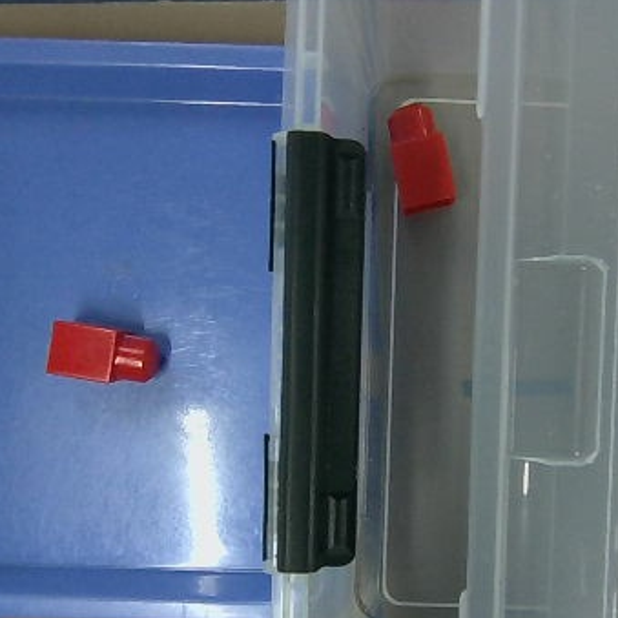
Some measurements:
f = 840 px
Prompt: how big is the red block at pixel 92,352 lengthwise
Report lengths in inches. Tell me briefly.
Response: Physically, the red block at pixel 92,352 is about 2.4 in in length.

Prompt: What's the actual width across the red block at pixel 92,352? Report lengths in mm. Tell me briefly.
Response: The physical width of the red block at pixel 92,352 comes out to 31 mm.

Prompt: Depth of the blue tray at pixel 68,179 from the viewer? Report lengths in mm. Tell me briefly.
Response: Measured from the camera, the blue tray at pixel 68,179 is 505 mm away.

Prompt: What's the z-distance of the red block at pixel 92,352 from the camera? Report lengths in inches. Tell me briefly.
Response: The range from the camera to the red block at pixel 92,352 is 18.9 in.

